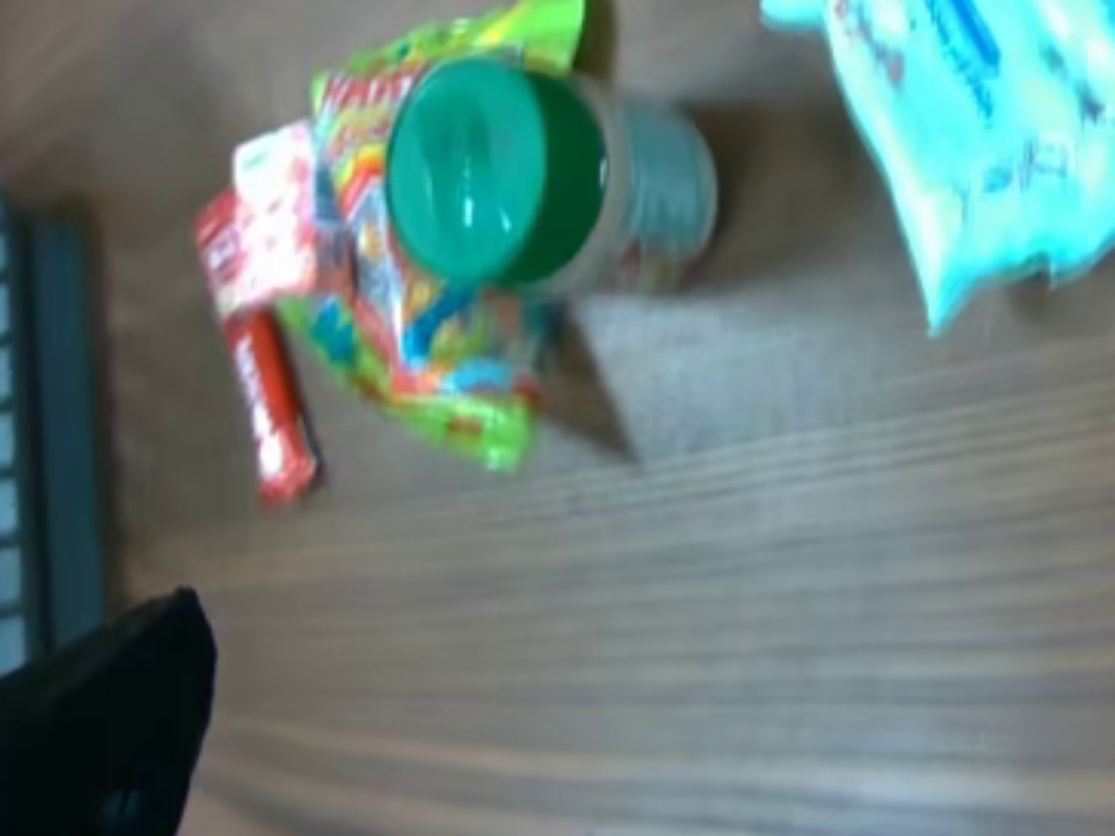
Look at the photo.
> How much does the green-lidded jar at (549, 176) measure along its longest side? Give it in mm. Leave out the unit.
99
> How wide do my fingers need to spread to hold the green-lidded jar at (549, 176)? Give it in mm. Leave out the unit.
59
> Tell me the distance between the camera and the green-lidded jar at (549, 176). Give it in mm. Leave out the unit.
257
